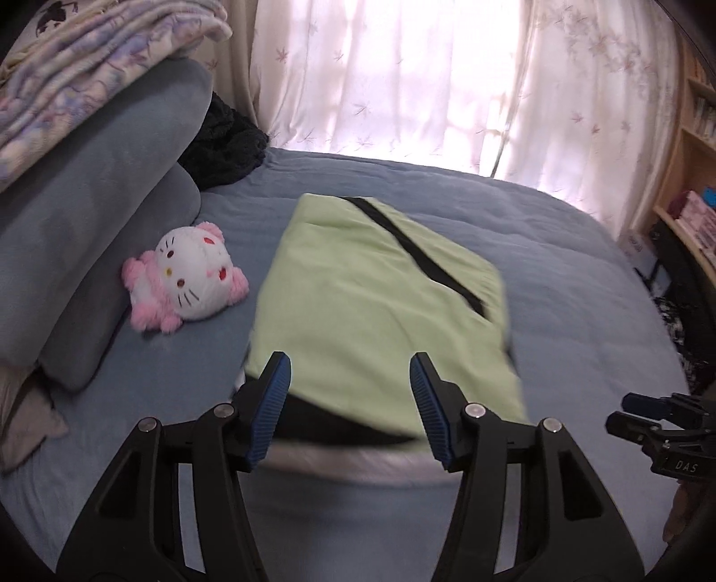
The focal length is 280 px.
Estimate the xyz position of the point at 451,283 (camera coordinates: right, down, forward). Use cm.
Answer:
(12.4, -0.4, 33.8)

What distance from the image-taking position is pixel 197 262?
411 mm

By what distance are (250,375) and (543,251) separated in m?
0.818

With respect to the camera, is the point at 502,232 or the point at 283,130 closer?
the point at 502,232

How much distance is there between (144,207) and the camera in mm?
430

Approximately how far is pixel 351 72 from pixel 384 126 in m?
0.286

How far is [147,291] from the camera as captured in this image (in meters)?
0.387

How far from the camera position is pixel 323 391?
0.771 ft

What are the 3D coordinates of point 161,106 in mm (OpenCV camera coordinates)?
(-320, -301, 305)

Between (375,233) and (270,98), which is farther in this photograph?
(270,98)

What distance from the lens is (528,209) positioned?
0.877 metres

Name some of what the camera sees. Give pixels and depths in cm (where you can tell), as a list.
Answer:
- grey pillows (90, 224)
- folded green garment (381, 305): 28.4 cm

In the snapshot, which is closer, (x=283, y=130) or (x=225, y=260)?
(x=225, y=260)

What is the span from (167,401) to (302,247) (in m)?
0.328

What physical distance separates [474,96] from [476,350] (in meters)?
1.110

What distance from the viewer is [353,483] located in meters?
0.297

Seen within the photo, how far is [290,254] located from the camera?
326 millimetres

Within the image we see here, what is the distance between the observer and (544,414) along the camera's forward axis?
0.360 metres
